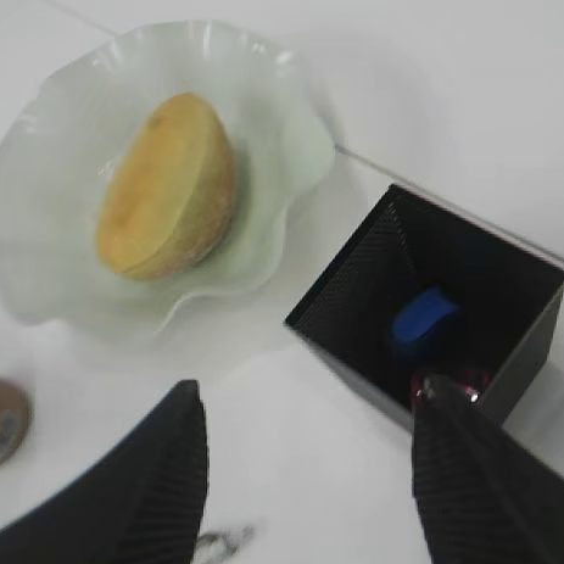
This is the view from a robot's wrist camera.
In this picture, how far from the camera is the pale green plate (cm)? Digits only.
36.9
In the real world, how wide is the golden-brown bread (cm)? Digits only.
7.0
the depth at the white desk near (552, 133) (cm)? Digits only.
34.5
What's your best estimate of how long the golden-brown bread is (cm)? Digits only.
10.9
